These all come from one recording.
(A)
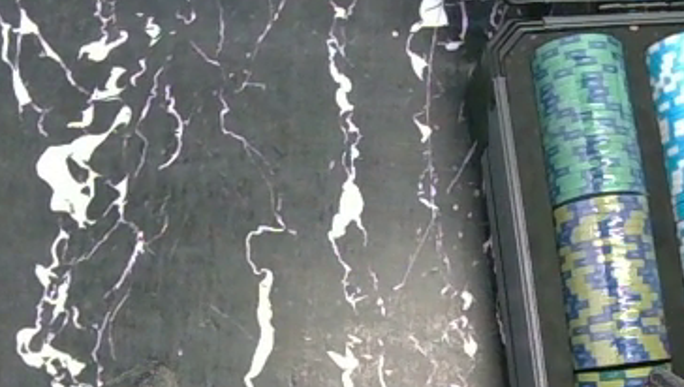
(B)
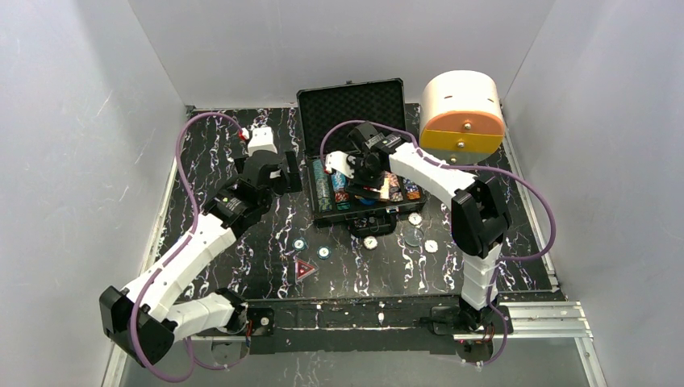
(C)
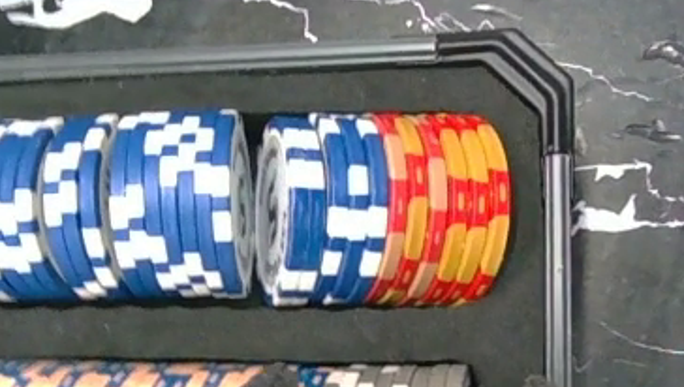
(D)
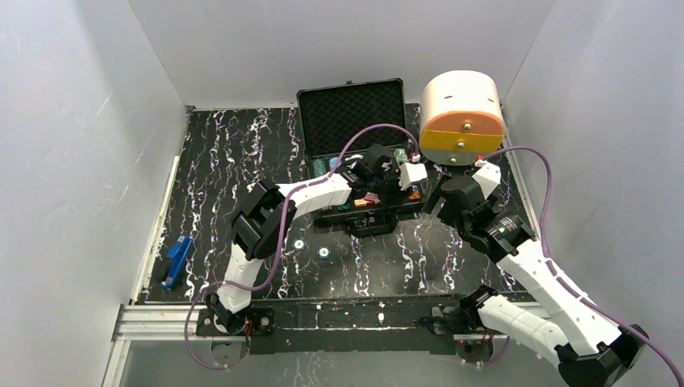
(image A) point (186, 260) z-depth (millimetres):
368
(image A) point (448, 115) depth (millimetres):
393
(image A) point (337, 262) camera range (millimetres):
370
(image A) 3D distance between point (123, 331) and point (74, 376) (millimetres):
28
